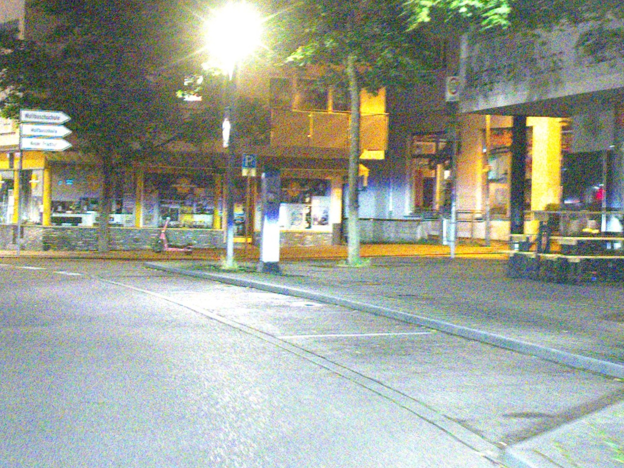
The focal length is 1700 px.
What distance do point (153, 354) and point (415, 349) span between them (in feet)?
8.47

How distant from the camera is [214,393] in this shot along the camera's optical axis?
13034mm

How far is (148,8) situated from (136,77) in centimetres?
532

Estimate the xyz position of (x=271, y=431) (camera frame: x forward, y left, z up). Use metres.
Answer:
(11.12, 0.27, -1.28)

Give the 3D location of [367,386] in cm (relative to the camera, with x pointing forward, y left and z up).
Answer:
(1359, -44, -121)

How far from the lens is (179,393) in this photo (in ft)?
42.7

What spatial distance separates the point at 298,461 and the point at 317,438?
0.98 m

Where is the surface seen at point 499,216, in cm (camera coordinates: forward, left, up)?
(6112, -674, 63)

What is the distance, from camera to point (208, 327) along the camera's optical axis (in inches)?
757

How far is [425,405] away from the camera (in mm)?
12371

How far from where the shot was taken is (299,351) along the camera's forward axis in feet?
54.0

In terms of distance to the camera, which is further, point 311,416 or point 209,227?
point 209,227

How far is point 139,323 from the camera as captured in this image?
65.7 ft

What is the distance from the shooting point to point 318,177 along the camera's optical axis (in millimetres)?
54368

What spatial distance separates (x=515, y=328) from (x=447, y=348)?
1.40m

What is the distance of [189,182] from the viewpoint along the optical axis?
5737cm

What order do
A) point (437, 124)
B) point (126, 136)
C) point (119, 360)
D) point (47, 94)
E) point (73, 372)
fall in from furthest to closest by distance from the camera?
point (437, 124) > point (47, 94) > point (126, 136) > point (119, 360) > point (73, 372)

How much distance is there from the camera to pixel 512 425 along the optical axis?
1130 centimetres

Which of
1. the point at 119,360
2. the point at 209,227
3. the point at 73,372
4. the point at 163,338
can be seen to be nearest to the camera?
the point at 73,372

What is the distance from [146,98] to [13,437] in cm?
3555

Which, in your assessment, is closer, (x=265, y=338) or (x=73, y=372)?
(x=73, y=372)

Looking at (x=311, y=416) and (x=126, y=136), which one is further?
(x=126, y=136)

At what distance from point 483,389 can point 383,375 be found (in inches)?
52.8
